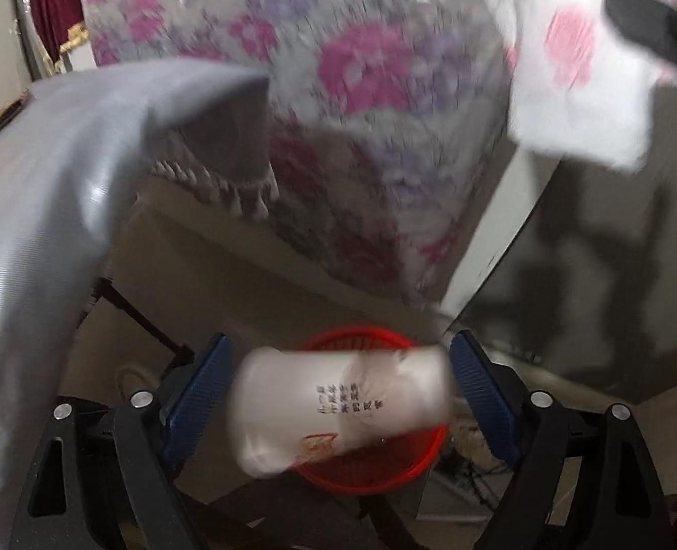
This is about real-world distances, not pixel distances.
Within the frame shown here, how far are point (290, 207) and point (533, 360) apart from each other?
684 millimetres

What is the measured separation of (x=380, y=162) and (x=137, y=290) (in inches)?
40.57

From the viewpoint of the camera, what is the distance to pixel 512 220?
380 millimetres

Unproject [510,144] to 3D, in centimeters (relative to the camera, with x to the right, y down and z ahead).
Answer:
(19.8, -14.7, 29.5)

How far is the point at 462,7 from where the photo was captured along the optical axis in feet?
0.508

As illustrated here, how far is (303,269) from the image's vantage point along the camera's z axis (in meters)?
0.784

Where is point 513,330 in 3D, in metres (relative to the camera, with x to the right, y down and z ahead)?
(0.385, 0.128, 0.601)

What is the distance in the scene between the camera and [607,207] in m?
0.292

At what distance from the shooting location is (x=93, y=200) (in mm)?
102

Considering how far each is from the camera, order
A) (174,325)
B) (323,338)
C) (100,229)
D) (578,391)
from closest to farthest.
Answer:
(100,229), (323,338), (578,391), (174,325)

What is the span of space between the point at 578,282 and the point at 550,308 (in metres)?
0.095

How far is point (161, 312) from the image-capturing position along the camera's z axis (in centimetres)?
92.0

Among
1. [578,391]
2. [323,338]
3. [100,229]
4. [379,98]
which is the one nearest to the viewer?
[100,229]

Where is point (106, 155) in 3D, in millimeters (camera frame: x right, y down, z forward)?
(-105, -51, 102)

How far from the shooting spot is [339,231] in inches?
17.08

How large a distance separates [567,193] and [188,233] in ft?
3.713

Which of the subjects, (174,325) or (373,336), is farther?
(174,325)

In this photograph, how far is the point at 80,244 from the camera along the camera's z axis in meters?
0.100

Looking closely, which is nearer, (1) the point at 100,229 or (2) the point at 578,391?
(1) the point at 100,229

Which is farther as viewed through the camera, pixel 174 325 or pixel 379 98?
pixel 174 325

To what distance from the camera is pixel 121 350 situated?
0.823m

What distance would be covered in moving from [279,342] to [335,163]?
2.007ft

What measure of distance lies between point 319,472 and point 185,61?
0.419 m
